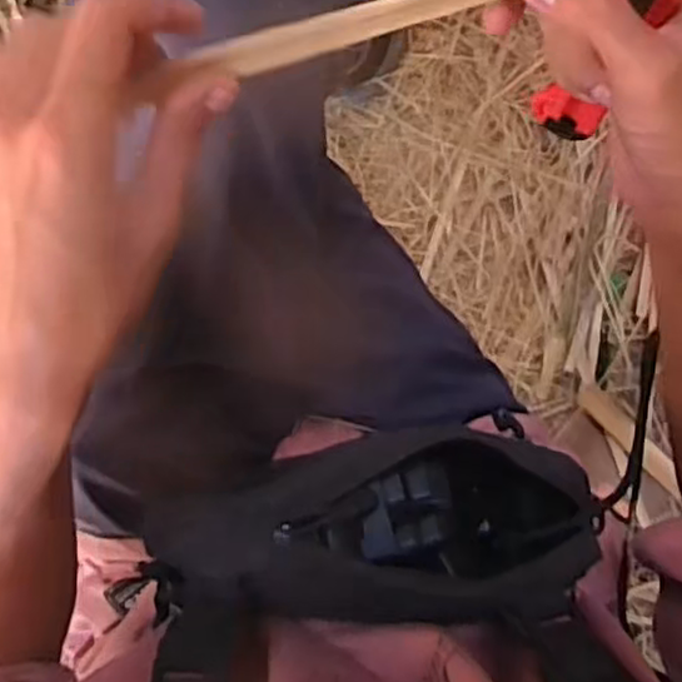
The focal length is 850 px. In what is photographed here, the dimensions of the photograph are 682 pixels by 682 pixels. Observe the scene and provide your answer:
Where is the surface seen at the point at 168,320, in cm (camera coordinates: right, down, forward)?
(-9.8, -1.1, 48.8)

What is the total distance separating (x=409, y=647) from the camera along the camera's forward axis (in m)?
0.469

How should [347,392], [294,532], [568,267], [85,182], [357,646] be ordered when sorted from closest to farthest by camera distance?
[85,182] → [294,532] → [357,646] → [347,392] → [568,267]

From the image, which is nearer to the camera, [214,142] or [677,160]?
[677,160]

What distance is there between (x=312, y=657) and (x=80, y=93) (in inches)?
11.90

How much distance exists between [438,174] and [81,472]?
22.35 inches

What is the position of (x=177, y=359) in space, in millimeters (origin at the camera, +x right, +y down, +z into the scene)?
(-96, 11, 505)

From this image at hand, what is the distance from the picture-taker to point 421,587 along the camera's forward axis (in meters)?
0.413

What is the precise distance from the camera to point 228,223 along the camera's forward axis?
0.471 metres

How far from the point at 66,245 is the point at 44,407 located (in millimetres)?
65

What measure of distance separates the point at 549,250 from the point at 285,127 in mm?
551

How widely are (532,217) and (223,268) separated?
54.4 cm

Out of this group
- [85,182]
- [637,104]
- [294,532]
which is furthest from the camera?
[294,532]

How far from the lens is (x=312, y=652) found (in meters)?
0.448

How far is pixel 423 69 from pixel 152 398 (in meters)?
0.577

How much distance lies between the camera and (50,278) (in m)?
0.302

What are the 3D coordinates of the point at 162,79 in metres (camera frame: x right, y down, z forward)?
(-0.069, -0.101, 0.333)

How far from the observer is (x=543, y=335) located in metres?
0.954

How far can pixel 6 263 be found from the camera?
0.986 feet

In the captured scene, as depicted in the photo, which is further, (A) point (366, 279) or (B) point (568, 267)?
(B) point (568, 267)

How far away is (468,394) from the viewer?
0.625m

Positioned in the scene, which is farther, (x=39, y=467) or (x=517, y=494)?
(x=517, y=494)

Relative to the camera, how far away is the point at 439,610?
0.414 metres
